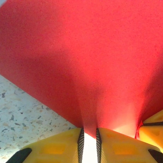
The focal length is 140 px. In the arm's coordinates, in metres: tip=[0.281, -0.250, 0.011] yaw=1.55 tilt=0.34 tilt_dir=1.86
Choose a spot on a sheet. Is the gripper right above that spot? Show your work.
Sheet: pixel (91, 63)
Spot straight below the gripper: (89, 134)
Error right in the image ≈ 0.001 m
Error up in the image ≈ 0.049 m
Image right, in the arm's axes = (cos(yaw), sin(yaw)) = (cos(1.55), sin(1.55)) = (0.021, 1.000)
Image up, in the arm's axes = (-sin(yaw), cos(yaw)) = (-1.000, 0.021)
Move = error right × image right + error up × image up = 0.001 × (0.021, 1.000) + 0.049 × (-1.000, 0.021) = (-0.049, 0.002) m
Goal = tip + move = (0.281, -0.250) + (-0.049, 0.002) = (0.232, -0.248) m
Length of the move = √((-0.049)² + 0.002²) = 0.049 m
Lined up (within 0.02 m)? 0.049 ≥ 0.02, so no
